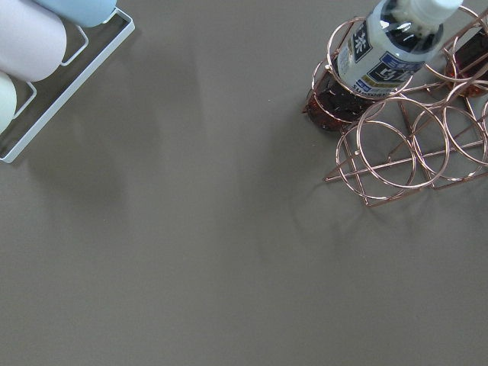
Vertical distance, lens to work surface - 0.407 m
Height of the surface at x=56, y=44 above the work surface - 0.094 m
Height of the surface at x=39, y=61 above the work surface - 0.094 m
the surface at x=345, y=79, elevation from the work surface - 0.117 m
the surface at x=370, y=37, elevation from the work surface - 0.170 m
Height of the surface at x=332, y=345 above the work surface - 0.000 m
